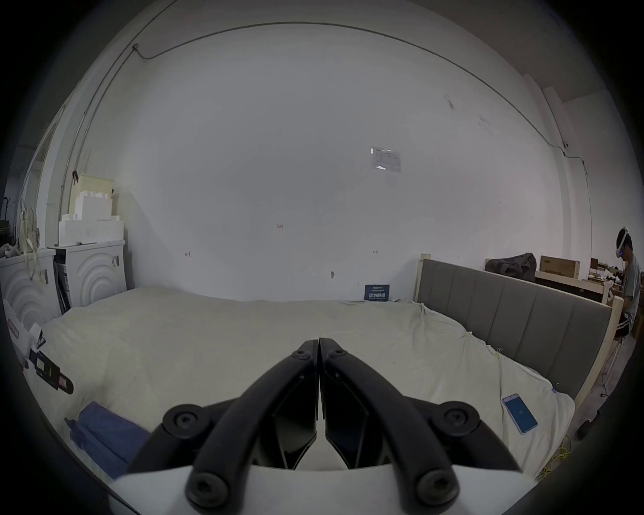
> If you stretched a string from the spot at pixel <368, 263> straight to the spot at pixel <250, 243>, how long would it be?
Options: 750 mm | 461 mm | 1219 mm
750 mm
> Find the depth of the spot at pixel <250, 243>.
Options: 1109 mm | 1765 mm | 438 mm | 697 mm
1109 mm
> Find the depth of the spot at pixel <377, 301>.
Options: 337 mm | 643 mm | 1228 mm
1228 mm
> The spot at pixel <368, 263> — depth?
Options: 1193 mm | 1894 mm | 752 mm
1193 mm
